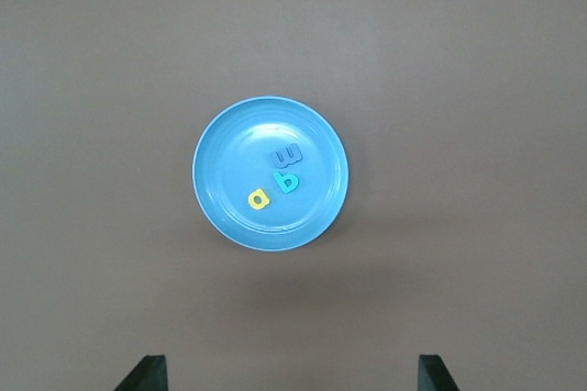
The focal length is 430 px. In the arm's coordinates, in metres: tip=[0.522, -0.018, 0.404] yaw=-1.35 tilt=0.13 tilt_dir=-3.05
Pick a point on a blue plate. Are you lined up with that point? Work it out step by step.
Blue plate: pixel (230, 144)
Spot straight below the gripper: (318, 186)
Offset right in the picture ≈ -0.111 m
Offset up in the picture ≈ 0.056 m
Picture right, in the arm's axes = (cos(yaw), sin(yaw)) = (cos(-1.35), sin(-1.35)) = (0.219, -0.976)
Picture up, in the arm's axes = (-sin(yaw), cos(yaw)) = (0.976, 0.219)
Move = offset right × picture right + offset up × picture up = -0.111 × (0.219, -0.976) + 0.056 × (0.976, 0.219) = (0.030, 0.121) m
Goal = tip + move = (0.522, -0.018) + (0.030, 0.121) = (0.552, 0.103) m
Distance to move = √(0.030² + 0.121²) = 0.125 m
Lined up (within 0.02 m)? 0.125 ≥ 0.02, so no
